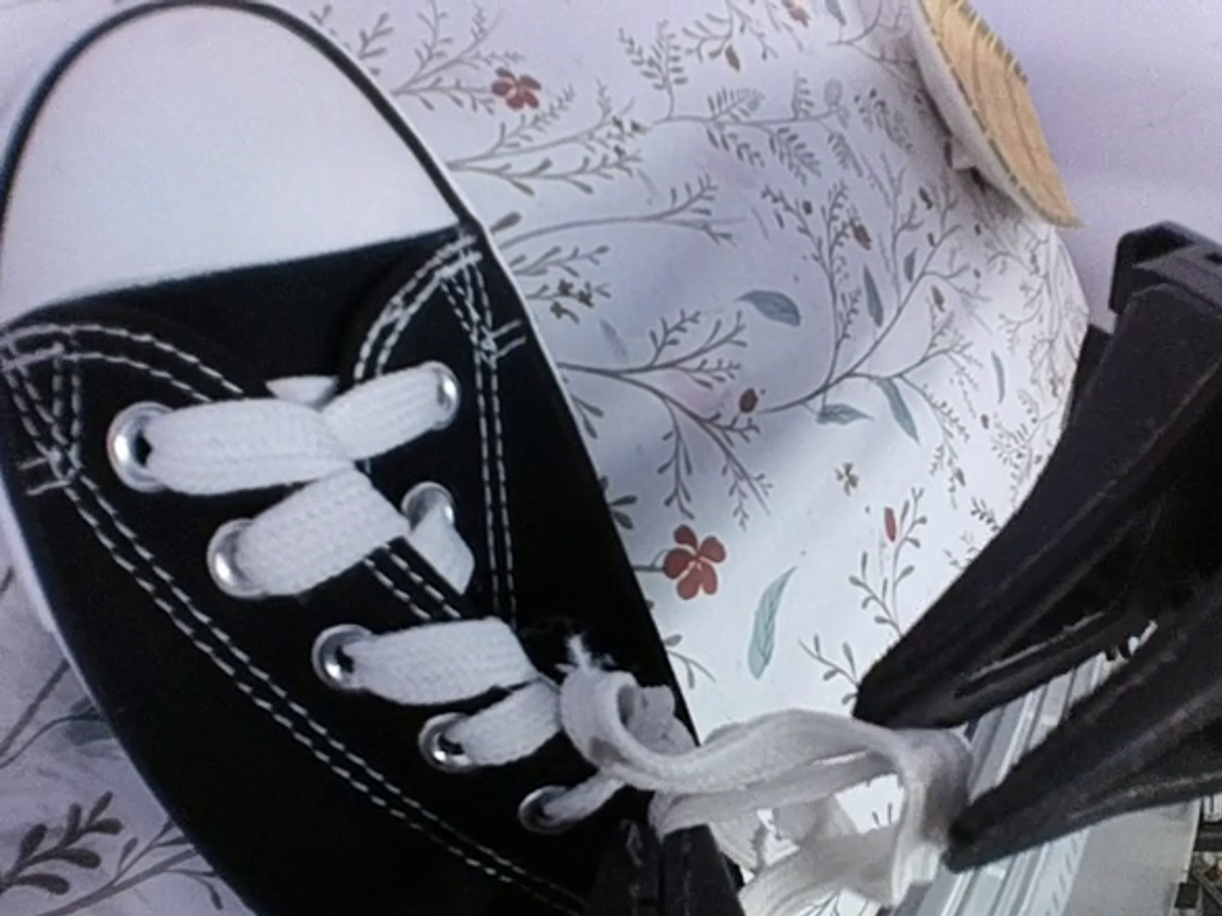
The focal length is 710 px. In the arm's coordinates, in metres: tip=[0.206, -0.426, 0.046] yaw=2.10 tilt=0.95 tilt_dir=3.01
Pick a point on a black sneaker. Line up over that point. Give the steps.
Black sneaker: pixel (313, 540)
Going straight down, the gripper lands at: (522, 806)
Error right in the picture ~ -0.051 m
Error up in the picture ~ 0.039 m
Picture right, in the arm's axes = (cos(yaw), sin(yaw)) = (cos(2.10), sin(2.10)) = (-0.505, 0.863)
Picture up, in the arm's axes = (-sin(yaw), cos(yaw)) = (-0.863, -0.505)
Move = error right * picture right + error up * picture up = -0.051 * (-0.505, 0.863) + 0.039 * (-0.863, -0.505) = (-0.008, -0.064) m
New position = tip + move = (0.206, -0.426) + (-0.008, -0.064) = (0.198, -0.490) m
Length of the move = sqrt((-0.008)**2 + (-0.064)**2) = 0.064 m
Lined up before moving (within 0.02 m)? 0.064 >= 0.02, so no
